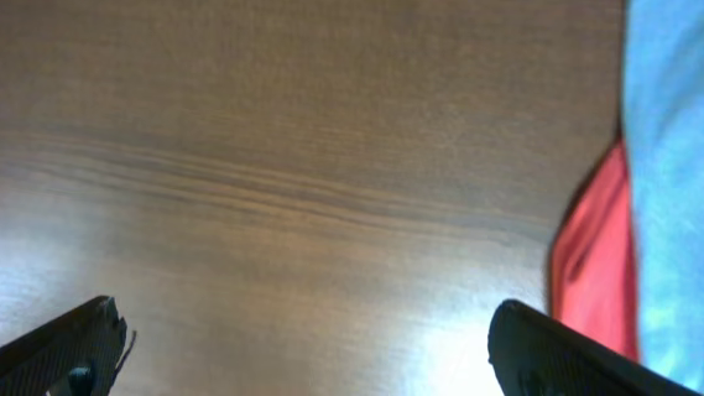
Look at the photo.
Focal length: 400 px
Does the fabric seen at column 594, row 272 appear on the left or right relative to the tool tip?
=> right
For this image, determine the depth of the fabric seen at column 594, row 272. I need it in cm. Just the number.
=> 27.3
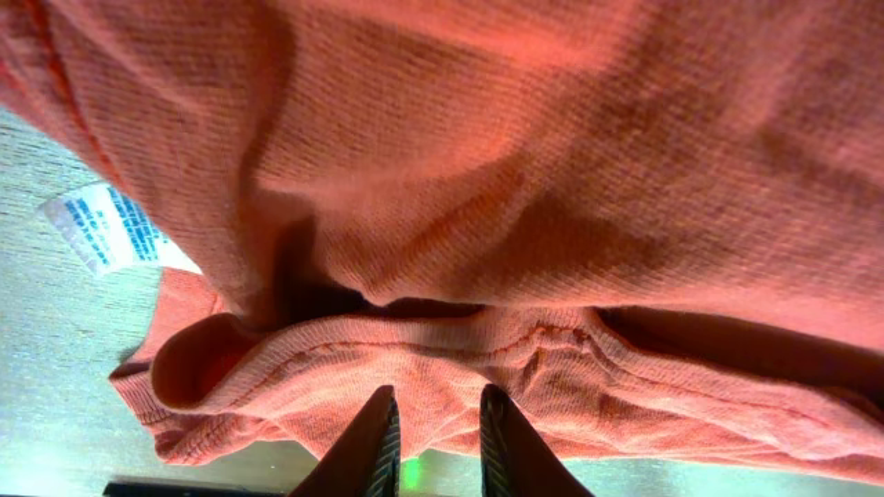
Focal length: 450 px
Does the small white care label appear on the left or right relative to the tool tip?
=> left
For this image, determine the depth of the small white care label. I need it in cm. Just the number.
=> 10.2
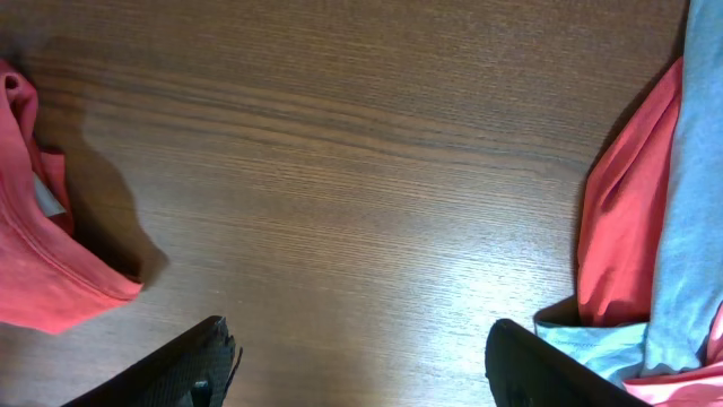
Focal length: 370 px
Does the small white care label appear on the left or right relative to the tool tip?
=> left
For this image, determine the depth of the fabric seen at column 61, row 286. I need it in cm. Just the number.
=> 27.5
